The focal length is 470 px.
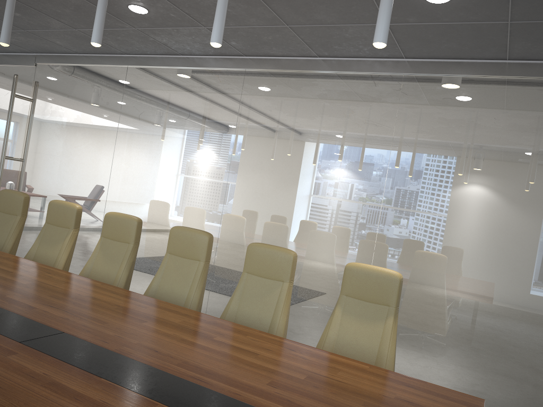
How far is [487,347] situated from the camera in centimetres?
461

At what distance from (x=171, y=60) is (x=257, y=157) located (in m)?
1.97

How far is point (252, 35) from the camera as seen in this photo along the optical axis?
16.9ft

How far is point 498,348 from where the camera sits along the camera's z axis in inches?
180

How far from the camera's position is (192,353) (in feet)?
8.16

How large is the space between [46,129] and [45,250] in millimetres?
3548

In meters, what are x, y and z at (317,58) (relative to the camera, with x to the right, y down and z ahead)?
(0.54, -1.71, 5.55)

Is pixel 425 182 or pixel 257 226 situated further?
pixel 257 226

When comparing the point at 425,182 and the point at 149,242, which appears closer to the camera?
the point at 425,182

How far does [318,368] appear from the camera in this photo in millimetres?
2588

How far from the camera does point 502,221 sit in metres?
4.62

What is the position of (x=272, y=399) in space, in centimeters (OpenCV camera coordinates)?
(0, 87, 208)

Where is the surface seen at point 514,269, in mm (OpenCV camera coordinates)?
(2350, 638, 4545)

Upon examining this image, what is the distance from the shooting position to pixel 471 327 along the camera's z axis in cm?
468

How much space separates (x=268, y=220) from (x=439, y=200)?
1982 millimetres

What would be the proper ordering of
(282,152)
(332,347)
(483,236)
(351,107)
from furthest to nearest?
(282,152) > (351,107) > (483,236) > (332,347)

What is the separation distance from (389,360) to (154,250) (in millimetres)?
4061

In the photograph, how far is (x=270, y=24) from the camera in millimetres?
4723

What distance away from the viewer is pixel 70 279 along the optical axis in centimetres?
369

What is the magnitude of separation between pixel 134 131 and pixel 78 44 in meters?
1.47

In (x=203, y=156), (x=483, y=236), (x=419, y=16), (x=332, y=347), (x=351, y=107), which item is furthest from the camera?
(x=203, y=156)

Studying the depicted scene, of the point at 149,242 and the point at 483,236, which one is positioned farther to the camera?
the point at 149,242

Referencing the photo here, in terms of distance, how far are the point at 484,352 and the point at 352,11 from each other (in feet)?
11.4
